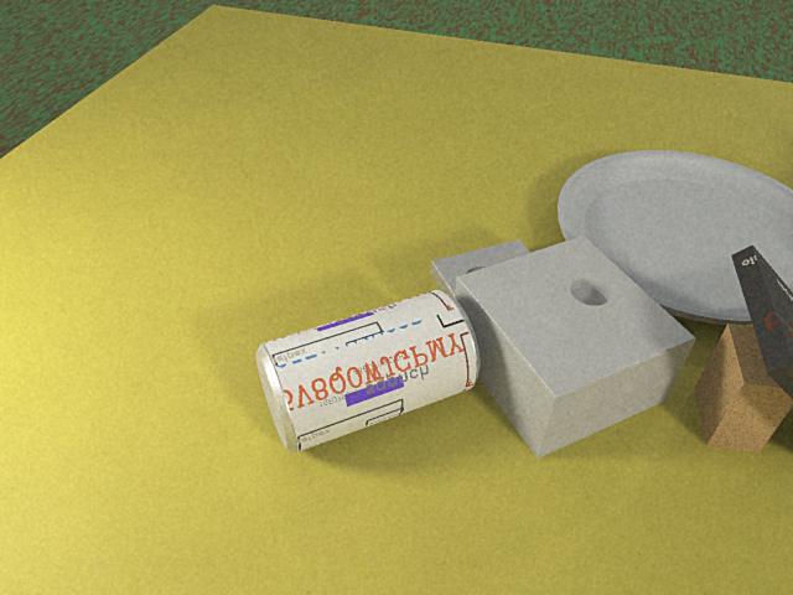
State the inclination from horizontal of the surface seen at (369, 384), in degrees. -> 55
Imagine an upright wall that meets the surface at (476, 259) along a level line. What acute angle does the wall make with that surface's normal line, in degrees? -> 1
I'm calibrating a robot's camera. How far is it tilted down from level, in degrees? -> 44
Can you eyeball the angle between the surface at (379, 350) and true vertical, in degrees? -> 65
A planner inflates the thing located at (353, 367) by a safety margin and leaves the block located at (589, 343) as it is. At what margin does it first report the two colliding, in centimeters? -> 1
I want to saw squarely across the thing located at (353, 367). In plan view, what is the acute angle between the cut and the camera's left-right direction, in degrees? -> 65
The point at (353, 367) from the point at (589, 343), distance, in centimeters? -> 14
